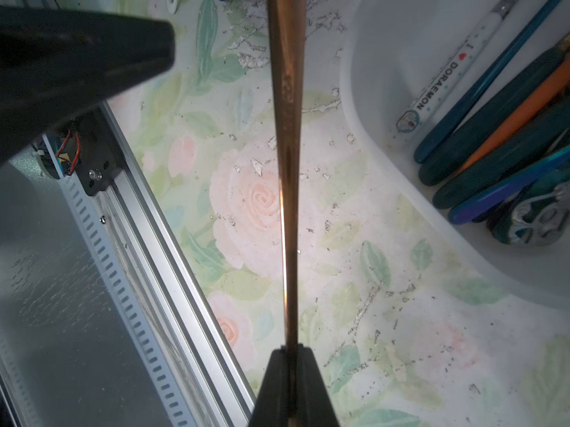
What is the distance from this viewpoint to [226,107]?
0.221 m

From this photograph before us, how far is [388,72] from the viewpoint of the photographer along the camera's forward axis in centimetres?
17.0

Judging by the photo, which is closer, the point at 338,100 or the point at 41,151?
the point at 338,100

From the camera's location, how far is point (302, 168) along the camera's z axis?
20.0 centimetres

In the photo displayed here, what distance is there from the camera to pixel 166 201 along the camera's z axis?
10.19 inches

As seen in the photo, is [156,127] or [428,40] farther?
[156,127]

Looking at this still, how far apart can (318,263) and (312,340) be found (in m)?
0.066

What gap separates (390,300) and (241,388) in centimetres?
17.5

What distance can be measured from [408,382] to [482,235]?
117mm

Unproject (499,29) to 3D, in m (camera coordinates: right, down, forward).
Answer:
(0.128, -0.103, 0.146)

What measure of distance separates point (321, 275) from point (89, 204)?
302mm

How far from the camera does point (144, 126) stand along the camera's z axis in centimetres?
26.0

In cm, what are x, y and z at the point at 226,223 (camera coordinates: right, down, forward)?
(-5.7, 1.0, 23.3)

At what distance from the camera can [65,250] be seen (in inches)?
13.02

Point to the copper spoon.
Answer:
(289, 185)

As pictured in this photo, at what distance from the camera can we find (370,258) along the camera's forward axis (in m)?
0.186

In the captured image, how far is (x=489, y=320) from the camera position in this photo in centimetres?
16.1

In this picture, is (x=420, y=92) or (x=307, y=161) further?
(x=307, y=161)
